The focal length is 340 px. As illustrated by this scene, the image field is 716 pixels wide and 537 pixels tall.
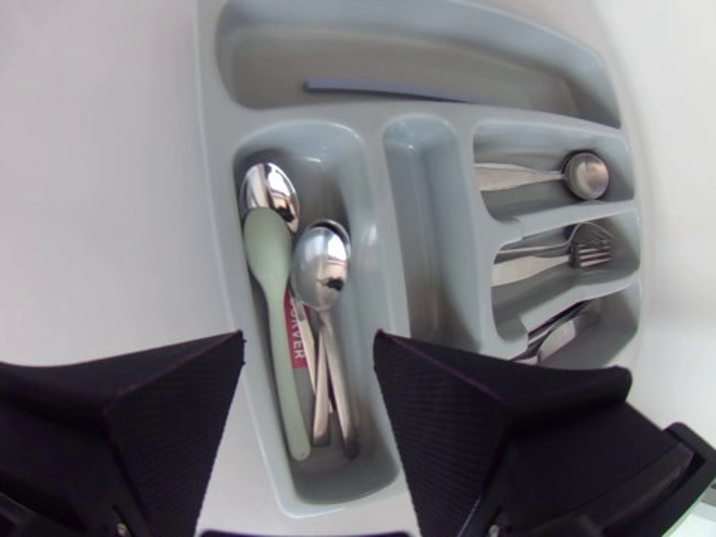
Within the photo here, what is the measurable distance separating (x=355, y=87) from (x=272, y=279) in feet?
0.39

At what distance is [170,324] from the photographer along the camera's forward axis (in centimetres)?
14.8

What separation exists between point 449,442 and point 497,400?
0.071 ft

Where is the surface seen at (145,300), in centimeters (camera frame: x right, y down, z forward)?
(-10.3, 1.7, 14.3)

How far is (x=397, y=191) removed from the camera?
0.589ft

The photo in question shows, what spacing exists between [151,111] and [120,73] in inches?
1.32

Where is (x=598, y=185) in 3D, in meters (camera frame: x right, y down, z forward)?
(0.233, -0.073, 0.257)

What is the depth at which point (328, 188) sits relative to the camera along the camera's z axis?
0.548 ft

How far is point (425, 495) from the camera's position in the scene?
7.4 centimetres

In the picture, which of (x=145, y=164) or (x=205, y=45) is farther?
(x=145, y=164)

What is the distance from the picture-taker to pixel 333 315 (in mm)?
174

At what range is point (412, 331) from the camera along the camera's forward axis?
189 mm

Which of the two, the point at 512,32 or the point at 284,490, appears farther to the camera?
the point at 512,32

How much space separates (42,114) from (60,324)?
0.12 meters

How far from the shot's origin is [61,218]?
0.12 metres

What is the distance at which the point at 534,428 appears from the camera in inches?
1.70

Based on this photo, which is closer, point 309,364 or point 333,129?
point 333,129
